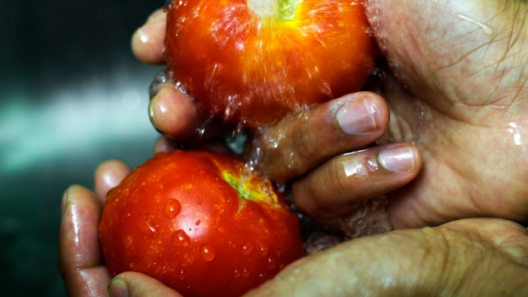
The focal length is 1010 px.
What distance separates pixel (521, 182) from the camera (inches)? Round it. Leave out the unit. 14
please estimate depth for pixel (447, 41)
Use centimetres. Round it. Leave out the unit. 35
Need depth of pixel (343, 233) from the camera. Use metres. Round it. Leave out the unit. 0.40
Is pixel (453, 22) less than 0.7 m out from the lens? Yes.
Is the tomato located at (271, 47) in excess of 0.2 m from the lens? Yes.
